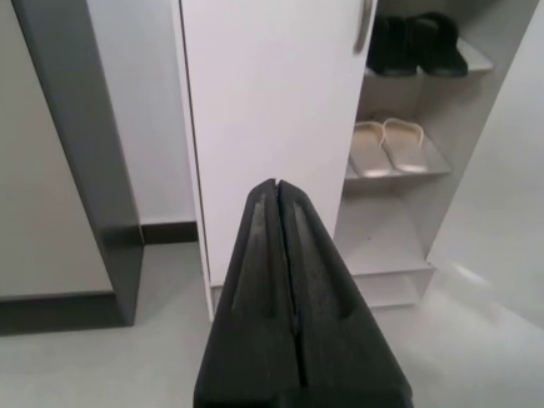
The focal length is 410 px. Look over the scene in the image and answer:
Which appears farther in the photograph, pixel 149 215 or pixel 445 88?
pixel 149 215

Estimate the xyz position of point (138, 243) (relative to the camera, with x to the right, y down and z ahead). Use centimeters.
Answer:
(-32.8, 9.6, 99.5)

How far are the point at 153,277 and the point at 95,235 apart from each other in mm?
316

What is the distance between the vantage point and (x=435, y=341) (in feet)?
2.981

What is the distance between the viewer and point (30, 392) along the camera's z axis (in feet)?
2.591

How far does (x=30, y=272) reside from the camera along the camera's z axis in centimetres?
73.4

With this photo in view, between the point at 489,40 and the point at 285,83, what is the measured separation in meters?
0.333

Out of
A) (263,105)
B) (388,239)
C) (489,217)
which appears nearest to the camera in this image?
(263,105)

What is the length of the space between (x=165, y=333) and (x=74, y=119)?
1.657 ft

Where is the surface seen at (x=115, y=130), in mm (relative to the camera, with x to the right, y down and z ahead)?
(-325, -151, 844)

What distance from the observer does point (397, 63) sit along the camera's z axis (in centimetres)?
62.7

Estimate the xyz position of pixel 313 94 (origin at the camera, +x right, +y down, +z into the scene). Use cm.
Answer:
(5.5, -15.0, 58.1)

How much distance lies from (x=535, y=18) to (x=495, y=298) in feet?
1.603

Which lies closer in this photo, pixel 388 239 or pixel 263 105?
pixel 263 105

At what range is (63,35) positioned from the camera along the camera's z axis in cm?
57.6

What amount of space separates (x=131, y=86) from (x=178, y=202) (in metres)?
0.304

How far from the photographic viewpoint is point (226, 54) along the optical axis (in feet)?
1.727

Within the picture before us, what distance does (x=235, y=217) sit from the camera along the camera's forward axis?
710 millimetres

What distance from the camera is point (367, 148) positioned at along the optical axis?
812mm

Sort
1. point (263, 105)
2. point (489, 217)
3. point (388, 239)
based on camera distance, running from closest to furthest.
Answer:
point (263, 105)
point (489, 217)
point (388, 239)

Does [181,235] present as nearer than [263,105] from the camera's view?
No

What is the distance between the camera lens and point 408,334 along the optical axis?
3.007 ft

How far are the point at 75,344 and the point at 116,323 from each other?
97 millimetres
